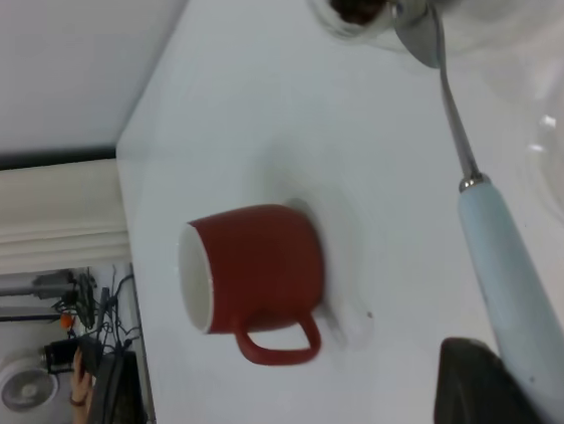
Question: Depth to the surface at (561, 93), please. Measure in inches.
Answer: Somewhere near 9.9 in.

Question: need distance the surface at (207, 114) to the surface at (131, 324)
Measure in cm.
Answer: It's about 95.2 cm.

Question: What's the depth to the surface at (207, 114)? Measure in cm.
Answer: Looks like 61.2 cm.

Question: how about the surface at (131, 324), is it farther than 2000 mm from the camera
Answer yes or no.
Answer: no

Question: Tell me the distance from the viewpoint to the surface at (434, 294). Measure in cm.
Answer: Approximately 33.7 cm.

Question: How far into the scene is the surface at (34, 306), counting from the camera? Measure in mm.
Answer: About 2035 mm.

